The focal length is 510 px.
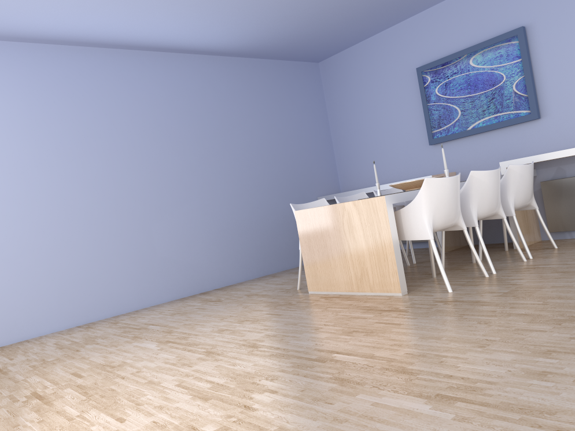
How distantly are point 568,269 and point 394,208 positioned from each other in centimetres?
181

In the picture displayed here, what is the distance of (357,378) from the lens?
6.93 feet

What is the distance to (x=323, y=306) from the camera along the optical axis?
12.3 feet

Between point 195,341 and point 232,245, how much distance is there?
8.82ft

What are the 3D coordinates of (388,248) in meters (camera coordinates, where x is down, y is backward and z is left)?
(0.23, -3.66, -0.72)

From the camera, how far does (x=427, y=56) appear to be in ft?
19.2

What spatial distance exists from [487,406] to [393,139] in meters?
5.02

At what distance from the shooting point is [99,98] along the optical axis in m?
5.17

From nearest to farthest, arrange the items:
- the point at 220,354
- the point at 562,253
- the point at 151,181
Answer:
1. the point at 220,354
2. the point at 562,253
3. the point at 151,181

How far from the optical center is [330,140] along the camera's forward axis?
716 centimetres

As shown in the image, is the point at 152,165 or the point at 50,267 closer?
the point at 50,267

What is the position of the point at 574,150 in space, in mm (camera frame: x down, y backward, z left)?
(-552, -4376, -2444)

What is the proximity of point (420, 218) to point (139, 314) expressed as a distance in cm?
282

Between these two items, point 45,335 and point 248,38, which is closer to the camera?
point 45,335

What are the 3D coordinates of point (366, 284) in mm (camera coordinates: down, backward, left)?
(519, -3869, -595)

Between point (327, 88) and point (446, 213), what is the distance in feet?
12.9

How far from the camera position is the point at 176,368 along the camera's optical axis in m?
2.76

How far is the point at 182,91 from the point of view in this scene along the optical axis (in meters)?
5.77

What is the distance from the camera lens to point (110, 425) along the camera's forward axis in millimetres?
2070

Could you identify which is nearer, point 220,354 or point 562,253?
point 220,354

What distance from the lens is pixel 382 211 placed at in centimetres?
366

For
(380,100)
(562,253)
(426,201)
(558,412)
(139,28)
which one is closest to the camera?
(558,412)

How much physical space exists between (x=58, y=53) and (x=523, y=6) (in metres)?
4.53
